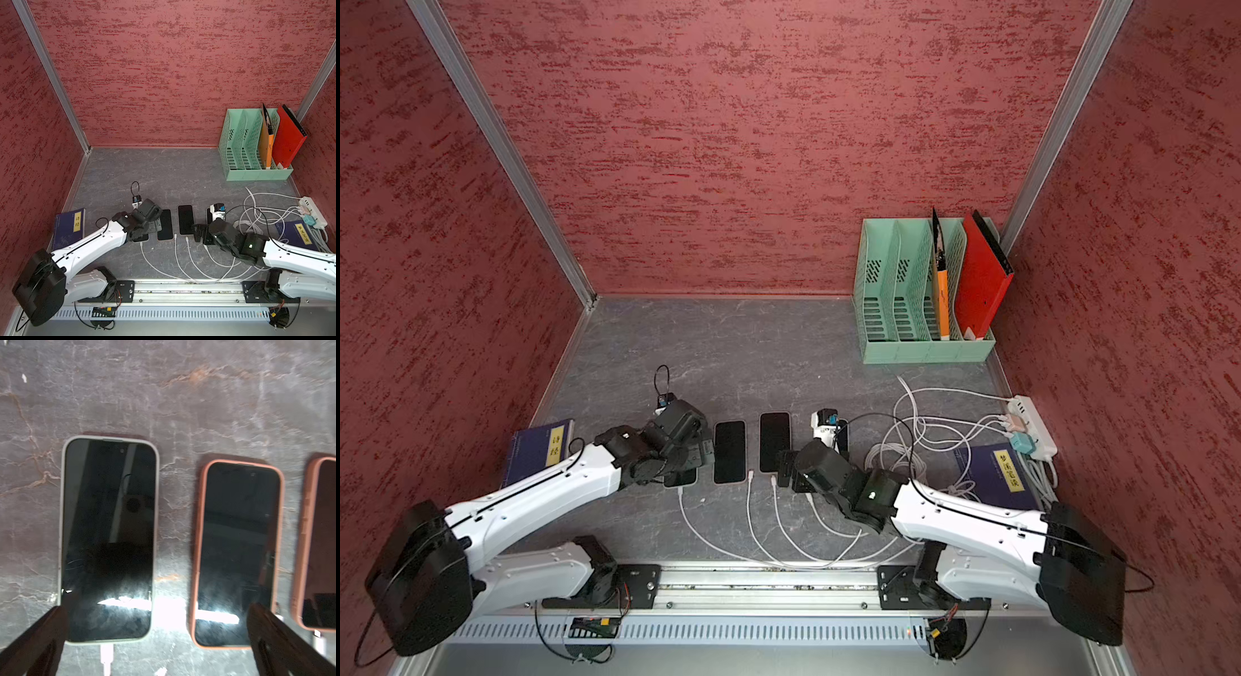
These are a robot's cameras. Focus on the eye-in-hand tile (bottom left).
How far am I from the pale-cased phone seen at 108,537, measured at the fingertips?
72mm
